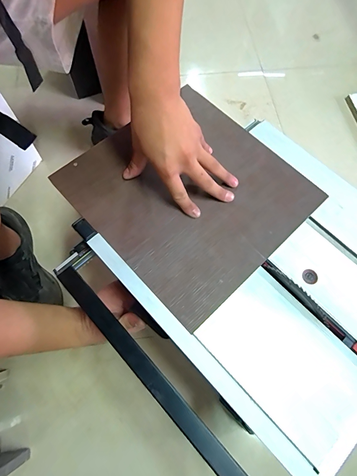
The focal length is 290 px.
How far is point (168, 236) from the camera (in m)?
0.42
